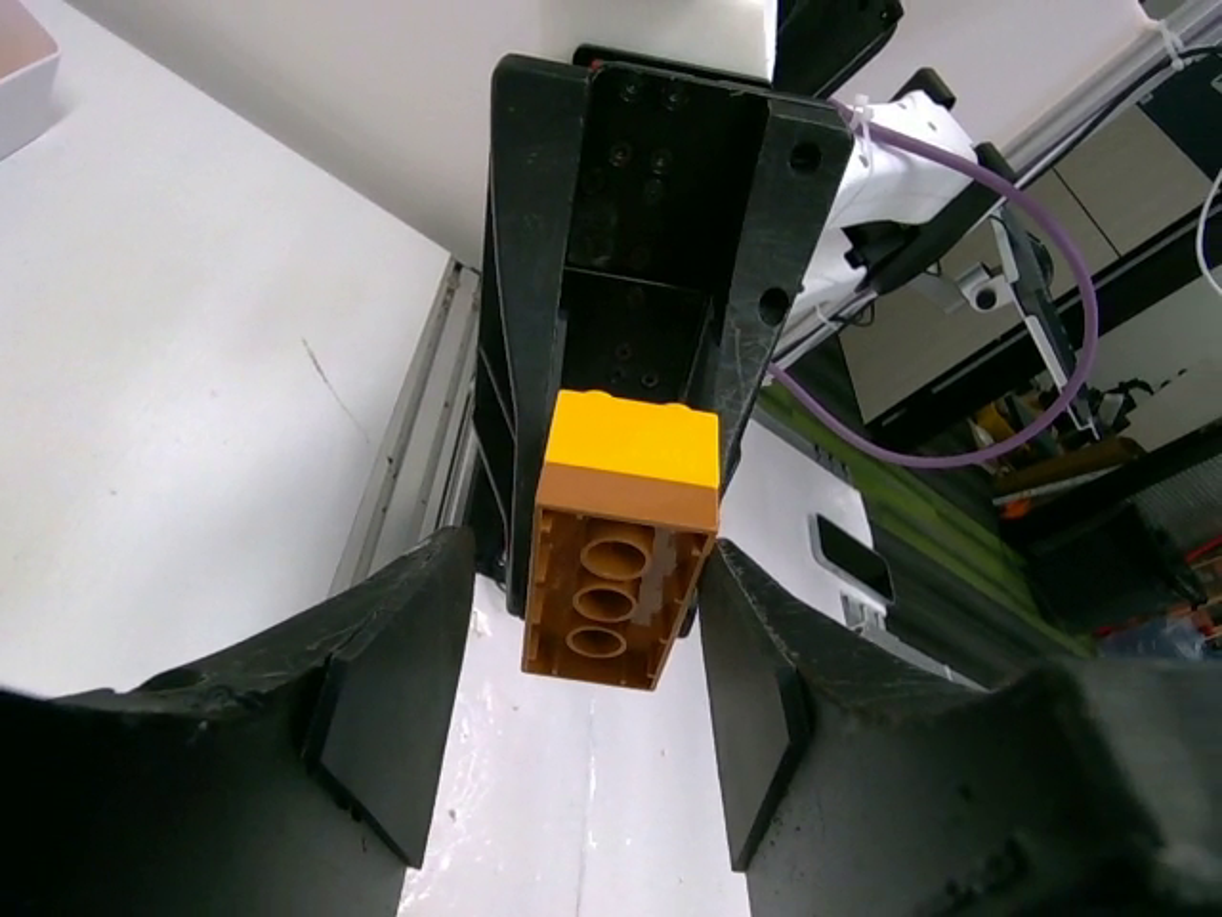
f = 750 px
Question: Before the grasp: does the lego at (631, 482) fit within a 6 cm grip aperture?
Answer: Yes

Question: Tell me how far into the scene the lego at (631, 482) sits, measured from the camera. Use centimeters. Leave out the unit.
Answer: 13.5

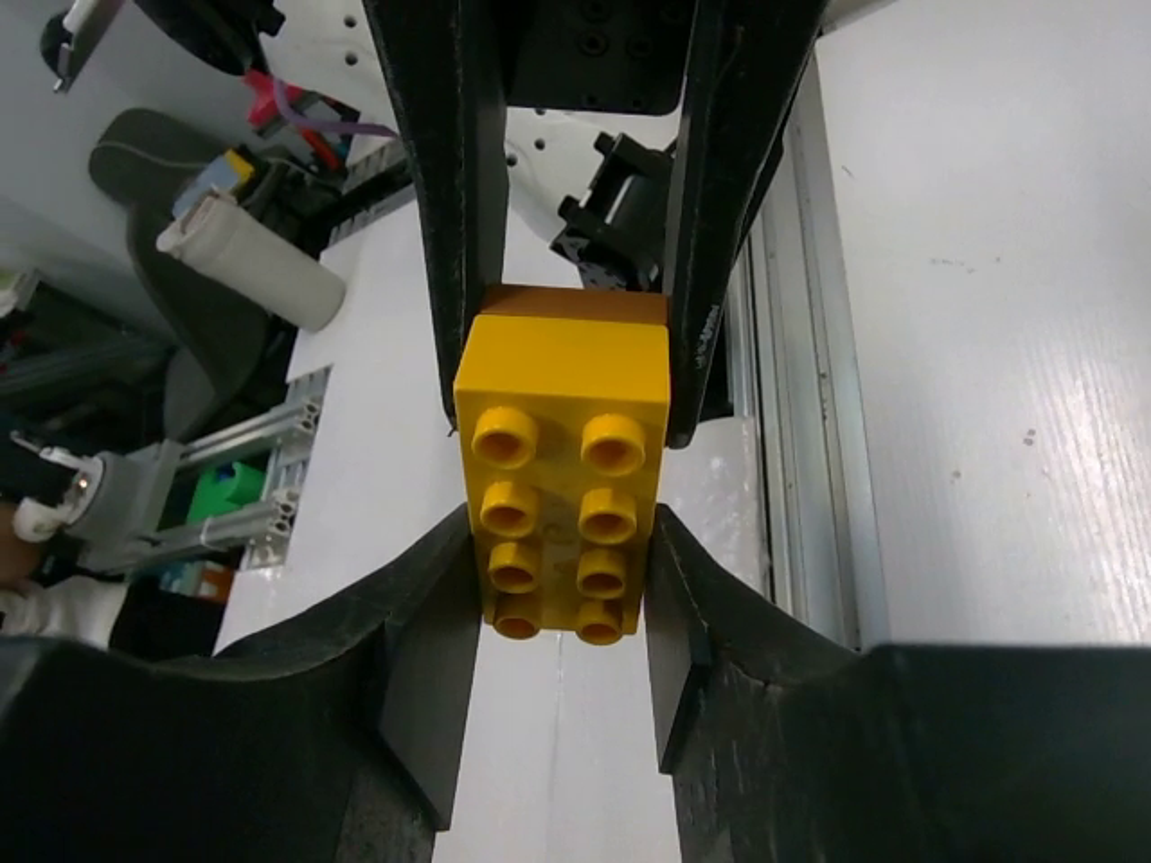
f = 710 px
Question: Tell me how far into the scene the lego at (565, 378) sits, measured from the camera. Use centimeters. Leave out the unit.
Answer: 10.6

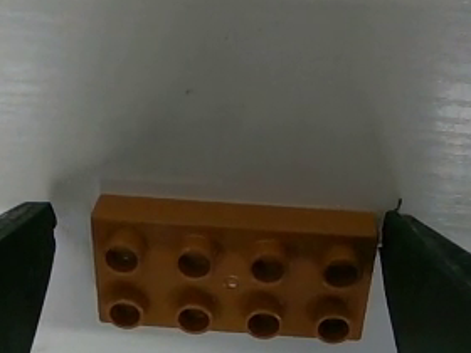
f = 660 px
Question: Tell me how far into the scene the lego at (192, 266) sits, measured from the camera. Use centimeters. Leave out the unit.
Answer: 15.0

